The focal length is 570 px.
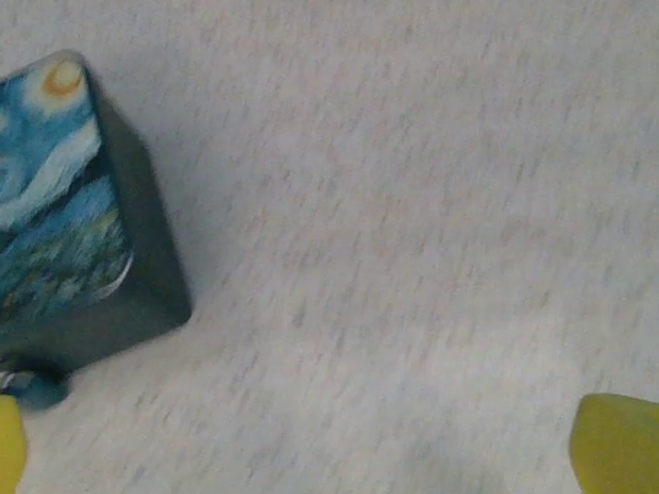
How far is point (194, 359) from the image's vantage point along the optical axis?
0.28 metres

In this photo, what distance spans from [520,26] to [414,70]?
64 mm

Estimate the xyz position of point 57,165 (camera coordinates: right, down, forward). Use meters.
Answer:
(-0.118, -0.035, 0.235)

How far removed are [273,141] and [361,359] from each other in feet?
0.42

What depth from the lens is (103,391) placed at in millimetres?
275

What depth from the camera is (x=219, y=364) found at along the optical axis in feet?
0.89

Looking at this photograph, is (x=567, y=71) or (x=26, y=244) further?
(x=567, y=71)

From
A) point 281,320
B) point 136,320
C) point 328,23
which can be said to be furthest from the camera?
point 328,23

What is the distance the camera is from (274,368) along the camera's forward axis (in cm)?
26.9

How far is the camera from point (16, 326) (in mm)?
211

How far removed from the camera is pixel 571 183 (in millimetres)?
282

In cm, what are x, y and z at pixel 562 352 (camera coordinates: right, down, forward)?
(10.0, 4.5, 25.5)

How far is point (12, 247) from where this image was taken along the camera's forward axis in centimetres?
22.3

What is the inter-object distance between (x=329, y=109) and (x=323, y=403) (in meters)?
0.16

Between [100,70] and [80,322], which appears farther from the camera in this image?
[100,70]

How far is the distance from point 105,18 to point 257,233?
201 millimetres

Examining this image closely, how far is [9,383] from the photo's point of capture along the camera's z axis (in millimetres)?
245

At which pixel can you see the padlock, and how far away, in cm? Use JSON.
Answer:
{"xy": [39, 383], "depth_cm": 25.6}
